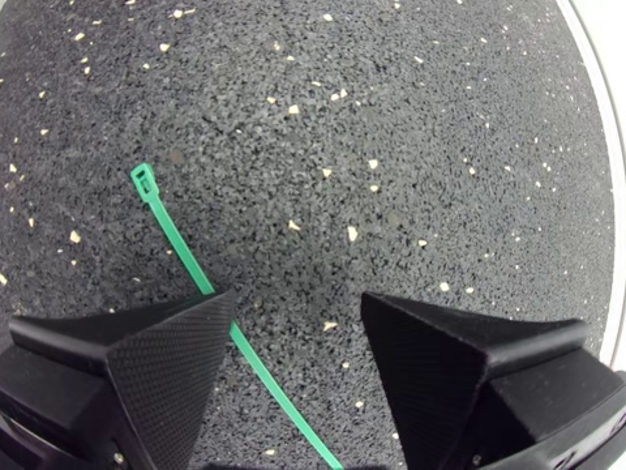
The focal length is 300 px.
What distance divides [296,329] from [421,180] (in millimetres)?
91

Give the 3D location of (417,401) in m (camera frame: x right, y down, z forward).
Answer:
(0.030, 0.047, 0.070)

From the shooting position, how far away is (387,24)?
0.429 feet

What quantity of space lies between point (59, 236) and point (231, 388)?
104mm

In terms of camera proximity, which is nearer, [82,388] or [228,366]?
[82,388]

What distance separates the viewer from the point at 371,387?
0.438 ft

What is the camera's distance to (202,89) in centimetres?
11.0

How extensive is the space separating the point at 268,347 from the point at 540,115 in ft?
0.798

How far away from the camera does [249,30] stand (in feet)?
0.373

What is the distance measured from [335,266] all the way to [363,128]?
6.3 cm

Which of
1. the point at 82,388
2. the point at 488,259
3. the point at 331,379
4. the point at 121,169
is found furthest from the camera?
the point at 488,259

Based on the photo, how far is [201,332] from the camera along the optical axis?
8.5cm

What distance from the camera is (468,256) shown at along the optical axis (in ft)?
0.475

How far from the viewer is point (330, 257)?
0.126 meters

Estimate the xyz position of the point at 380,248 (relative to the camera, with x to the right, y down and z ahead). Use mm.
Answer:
(30, 6, 131)

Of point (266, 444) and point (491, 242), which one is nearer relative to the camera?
point (266, 444)

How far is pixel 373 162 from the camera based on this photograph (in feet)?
0.425

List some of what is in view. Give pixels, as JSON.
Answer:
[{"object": "slim green plastic cable tie", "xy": [178, 242]}]
